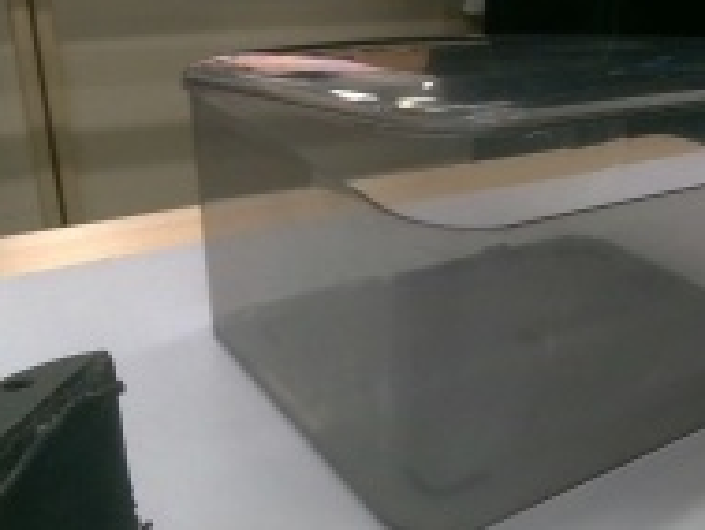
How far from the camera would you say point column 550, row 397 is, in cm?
~21.7 centimetres.
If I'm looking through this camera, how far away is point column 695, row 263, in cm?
~22.8 centimetres.
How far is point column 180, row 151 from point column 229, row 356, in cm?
~133.5 centimetres.
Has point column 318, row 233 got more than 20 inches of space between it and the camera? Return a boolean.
False
